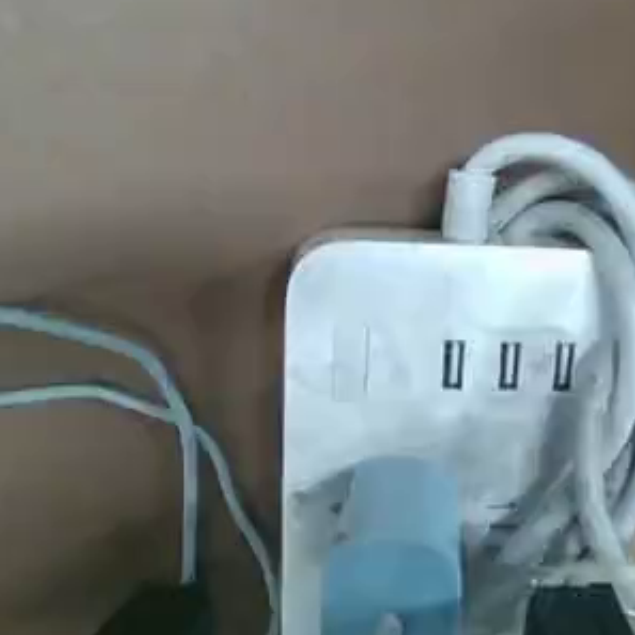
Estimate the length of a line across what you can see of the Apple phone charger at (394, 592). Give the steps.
Actual size ≈ 2.7 cm
Endpoints: (321, 592), (462, 592)
Apparent size = 462 − 321 = 141 px
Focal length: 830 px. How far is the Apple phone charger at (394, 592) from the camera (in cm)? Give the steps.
Depth = focal length × actual size ÷ apparent size = 830 × 2.7 ÷ 141 = 15.9 cm
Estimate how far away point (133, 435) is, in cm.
21.0
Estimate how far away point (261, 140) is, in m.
0.205
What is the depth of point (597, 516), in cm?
18.6
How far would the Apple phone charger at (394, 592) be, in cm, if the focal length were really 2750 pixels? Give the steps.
Depth = focal length × actual size ÷ apparent size = 2750 × 2.7 ÷ 141 = 52.7 cm
